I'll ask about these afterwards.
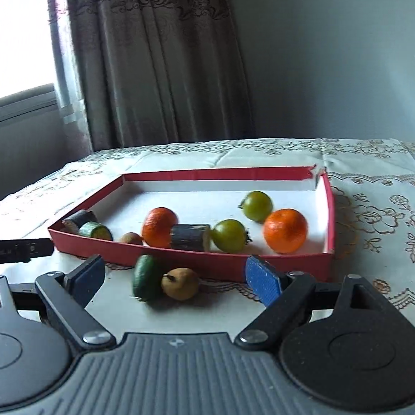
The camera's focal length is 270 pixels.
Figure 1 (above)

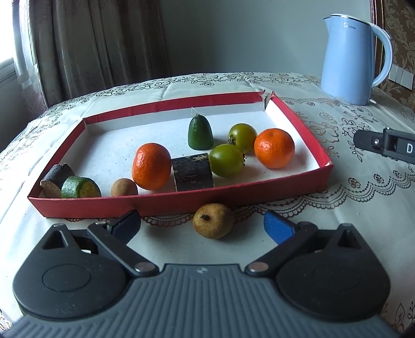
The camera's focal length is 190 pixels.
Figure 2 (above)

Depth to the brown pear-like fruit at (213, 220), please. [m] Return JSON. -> {"answer_m": 0.130}
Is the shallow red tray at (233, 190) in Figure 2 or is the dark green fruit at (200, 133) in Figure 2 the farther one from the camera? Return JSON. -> {"answer": "dark green fruit"}
